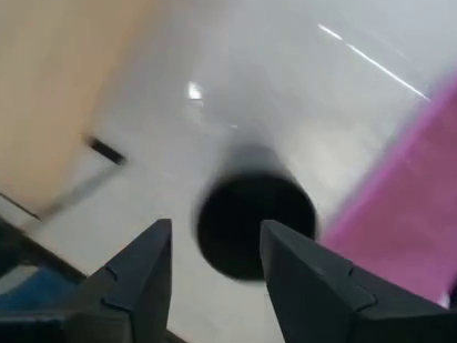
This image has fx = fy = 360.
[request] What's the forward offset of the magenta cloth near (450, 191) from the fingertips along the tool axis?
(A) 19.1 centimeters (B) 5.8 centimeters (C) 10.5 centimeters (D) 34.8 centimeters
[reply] A
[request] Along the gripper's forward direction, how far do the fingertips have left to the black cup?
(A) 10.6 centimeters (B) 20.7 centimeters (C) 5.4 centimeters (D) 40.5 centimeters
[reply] A
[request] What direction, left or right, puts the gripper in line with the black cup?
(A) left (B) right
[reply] B
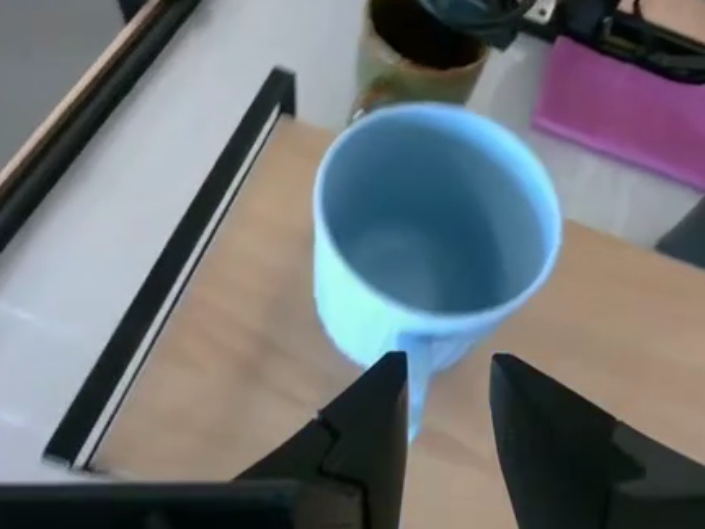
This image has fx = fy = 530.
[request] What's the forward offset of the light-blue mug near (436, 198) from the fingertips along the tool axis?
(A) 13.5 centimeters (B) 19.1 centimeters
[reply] A
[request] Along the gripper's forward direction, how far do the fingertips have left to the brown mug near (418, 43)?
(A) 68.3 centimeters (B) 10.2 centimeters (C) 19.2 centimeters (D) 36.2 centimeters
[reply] D
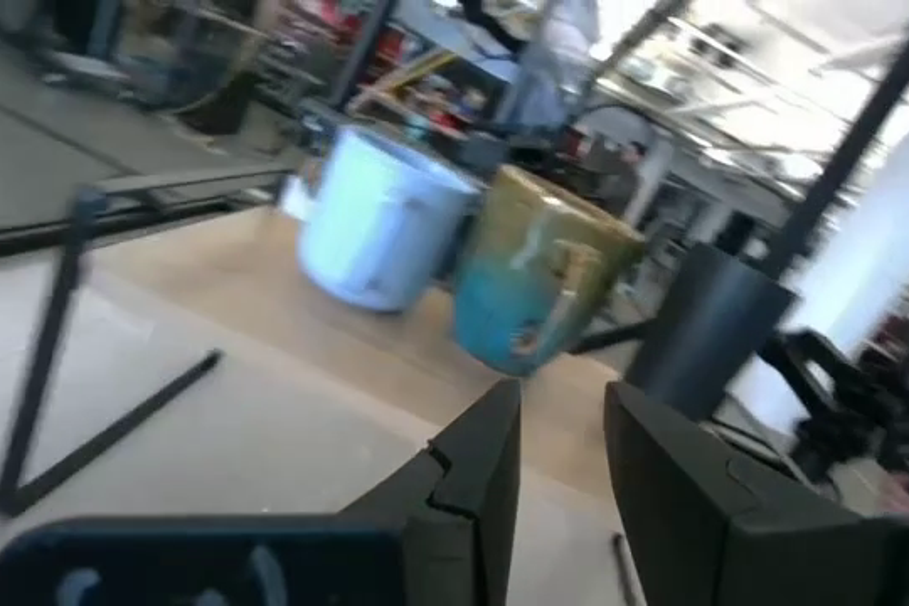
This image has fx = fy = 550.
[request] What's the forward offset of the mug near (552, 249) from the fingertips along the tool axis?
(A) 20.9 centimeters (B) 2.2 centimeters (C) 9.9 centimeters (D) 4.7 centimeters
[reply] A
